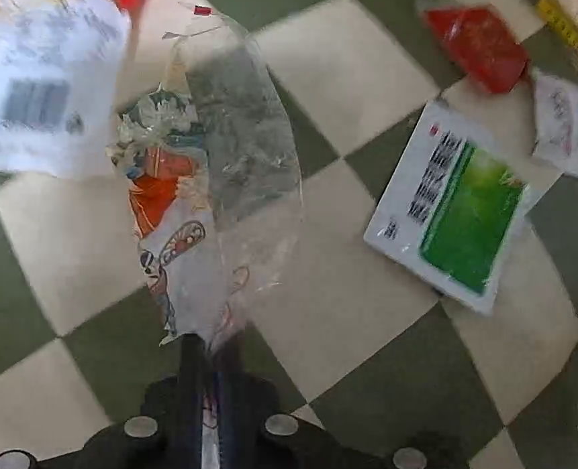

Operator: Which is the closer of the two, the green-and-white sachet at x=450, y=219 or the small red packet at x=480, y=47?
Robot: The green-and-white sachet is closer to the camera.
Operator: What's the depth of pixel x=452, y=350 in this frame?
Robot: I'd estimate 175 millimeters.
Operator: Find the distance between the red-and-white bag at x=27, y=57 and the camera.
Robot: 170 millimeters from the camera.
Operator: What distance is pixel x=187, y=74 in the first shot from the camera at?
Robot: It's about 144 millimeters away.
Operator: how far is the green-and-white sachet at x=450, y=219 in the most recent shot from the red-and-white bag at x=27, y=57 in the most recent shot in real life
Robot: Estimated: 234 millimeters.
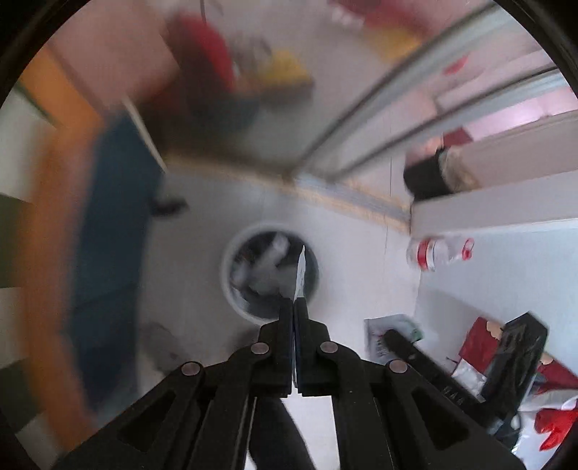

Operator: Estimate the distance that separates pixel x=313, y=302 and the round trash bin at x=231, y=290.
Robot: About 424 millimeters apart.
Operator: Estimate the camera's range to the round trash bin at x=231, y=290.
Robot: 501 millimeters or so.
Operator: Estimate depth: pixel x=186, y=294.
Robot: Looks like 676 millimeters.
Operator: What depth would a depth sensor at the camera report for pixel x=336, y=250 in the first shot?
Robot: It's roughly 178 millimeters from the lens.
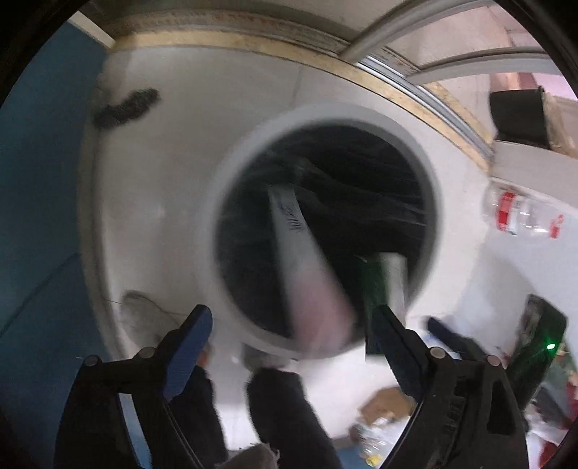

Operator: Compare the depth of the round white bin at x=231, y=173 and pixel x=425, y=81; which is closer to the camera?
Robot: Closer: the round white bin at x=231, y=173
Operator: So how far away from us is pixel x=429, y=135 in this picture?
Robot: 457 millimeters, roughly.
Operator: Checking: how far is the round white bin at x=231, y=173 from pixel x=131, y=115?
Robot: Roughly 349 millimeters in a straight line.
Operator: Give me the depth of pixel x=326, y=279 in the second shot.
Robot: Approximately 857 millimeters.
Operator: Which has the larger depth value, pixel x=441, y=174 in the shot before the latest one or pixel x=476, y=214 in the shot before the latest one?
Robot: Probably pixel x=441, y=174 in the shot before the latest one.
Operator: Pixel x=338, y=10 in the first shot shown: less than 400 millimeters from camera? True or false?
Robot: True
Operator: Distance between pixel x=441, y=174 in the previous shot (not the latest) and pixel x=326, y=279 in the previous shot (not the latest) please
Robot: They're about 709 millimeters apart.
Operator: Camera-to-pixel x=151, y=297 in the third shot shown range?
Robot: It's about 441 millimeters away.
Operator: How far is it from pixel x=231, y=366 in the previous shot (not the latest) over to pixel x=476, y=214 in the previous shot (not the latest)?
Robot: That's roughly 972 millimeters.
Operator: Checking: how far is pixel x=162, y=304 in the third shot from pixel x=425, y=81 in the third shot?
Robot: 799 millimeters or so.
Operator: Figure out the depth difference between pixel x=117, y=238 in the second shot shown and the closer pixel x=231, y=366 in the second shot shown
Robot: It's 284 millimeters deeper.
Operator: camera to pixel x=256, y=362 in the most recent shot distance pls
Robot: About 503 millimeters.
